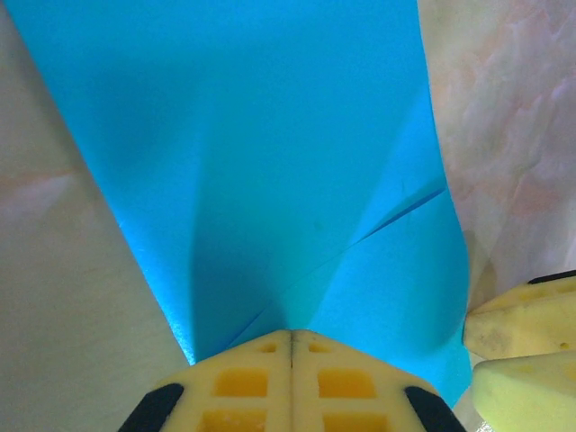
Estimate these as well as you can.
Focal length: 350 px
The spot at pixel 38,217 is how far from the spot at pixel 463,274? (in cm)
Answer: Approx. 13.5 centimetres
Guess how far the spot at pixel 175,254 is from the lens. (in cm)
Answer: Approx. 7.4 centimetres
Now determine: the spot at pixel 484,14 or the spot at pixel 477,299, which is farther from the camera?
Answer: The spot at pixel 477,299
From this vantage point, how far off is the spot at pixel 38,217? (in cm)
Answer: Approx. 6.1 centimetres
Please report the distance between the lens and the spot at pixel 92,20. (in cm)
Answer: Approx. 6.0 centimetres
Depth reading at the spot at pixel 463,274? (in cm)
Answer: Approx. 13.5 centimetres
